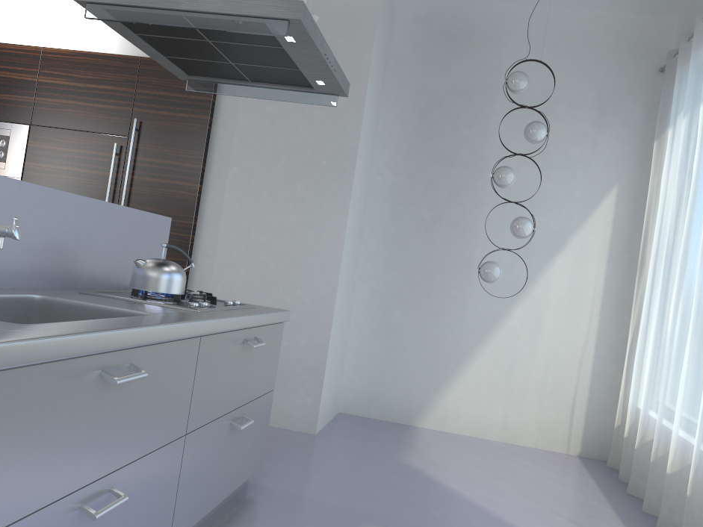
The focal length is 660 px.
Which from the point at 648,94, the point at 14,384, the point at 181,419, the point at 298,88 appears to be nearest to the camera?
the point at 14,384

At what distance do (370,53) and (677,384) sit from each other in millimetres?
2921

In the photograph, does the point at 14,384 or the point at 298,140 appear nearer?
the point at 14,384

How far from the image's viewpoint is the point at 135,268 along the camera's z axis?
8.88 ft

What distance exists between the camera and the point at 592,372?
5.13m

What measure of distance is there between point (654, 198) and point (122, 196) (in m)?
3.87

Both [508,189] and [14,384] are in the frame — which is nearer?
[14,384]

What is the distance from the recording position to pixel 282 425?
466 centimetres

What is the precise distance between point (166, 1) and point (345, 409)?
12.2ft

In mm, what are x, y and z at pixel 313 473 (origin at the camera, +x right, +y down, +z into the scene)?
(-214, 1183, 3731)

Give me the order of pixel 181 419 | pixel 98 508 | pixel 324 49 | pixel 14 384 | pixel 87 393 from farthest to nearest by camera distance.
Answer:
pixel 324 49
pixel 181 419
pixel 98 508
pixel 87 393
pixel 14 384

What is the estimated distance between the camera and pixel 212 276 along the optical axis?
479 centimetres

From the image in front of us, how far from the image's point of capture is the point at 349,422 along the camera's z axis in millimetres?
5130

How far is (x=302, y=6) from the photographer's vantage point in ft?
7.92

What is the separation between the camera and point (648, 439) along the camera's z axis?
162 inches

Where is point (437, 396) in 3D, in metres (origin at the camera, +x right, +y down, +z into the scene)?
(0.69, 1.08, 5.33)

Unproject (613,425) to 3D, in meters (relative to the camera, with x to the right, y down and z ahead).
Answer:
(2.03, 1.26, 5.09)

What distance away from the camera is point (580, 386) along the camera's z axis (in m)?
5.15

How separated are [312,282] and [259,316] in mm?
1744

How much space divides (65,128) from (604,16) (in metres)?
4.26

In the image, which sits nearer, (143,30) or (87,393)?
(87,393)

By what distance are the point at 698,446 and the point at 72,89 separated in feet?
15.5

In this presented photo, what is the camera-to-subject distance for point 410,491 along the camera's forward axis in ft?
12.0
